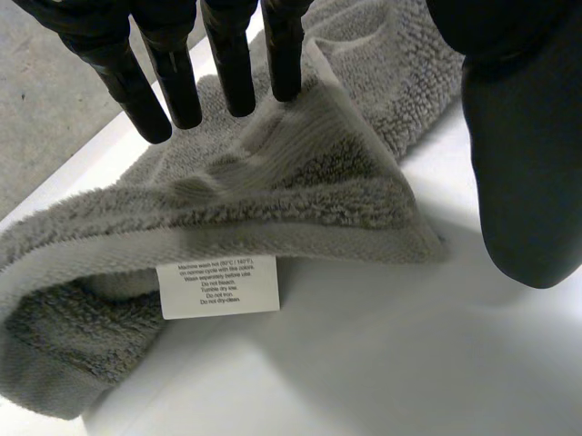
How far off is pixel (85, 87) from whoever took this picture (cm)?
around 55.0 centimetres
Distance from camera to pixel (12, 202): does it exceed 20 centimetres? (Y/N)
Y
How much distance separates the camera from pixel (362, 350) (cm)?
around 20.5 centimetres
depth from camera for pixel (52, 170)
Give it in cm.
around 55.6 centimetres
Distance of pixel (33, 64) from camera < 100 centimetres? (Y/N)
Y
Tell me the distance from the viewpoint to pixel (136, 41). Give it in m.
around 0.570 metres
